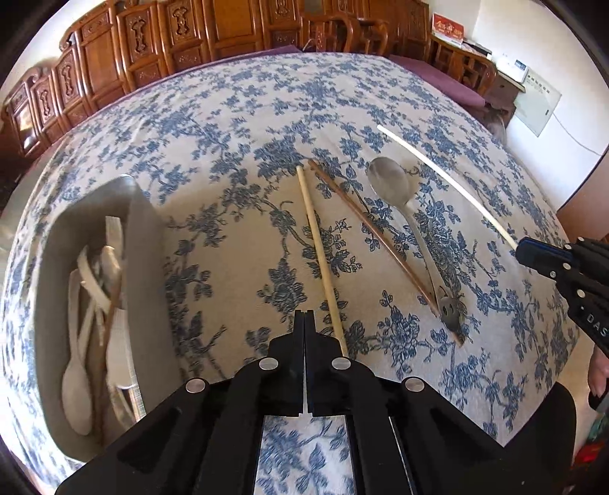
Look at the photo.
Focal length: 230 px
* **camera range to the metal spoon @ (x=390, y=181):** 19.2 cm
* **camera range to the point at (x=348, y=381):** 6.8 cm
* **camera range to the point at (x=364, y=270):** 16.6 cm
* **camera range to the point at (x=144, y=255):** 12.9 cm
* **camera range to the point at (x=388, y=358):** 13.7 cm
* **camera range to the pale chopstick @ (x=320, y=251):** 16.9 cm
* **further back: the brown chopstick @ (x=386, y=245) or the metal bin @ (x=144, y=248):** the brown chopstick
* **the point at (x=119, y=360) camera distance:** 11.1 cm
